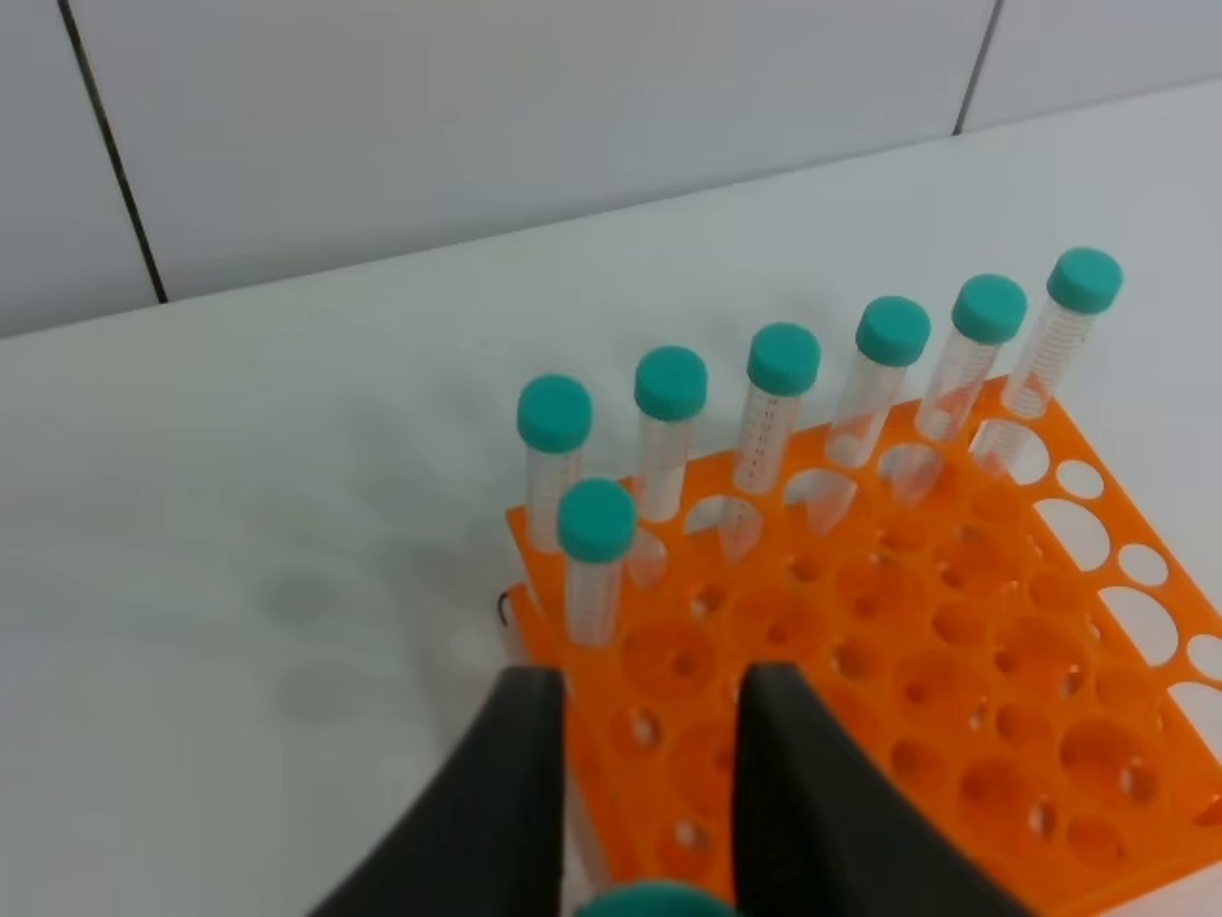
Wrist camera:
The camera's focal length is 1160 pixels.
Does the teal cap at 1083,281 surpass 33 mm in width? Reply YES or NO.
NO

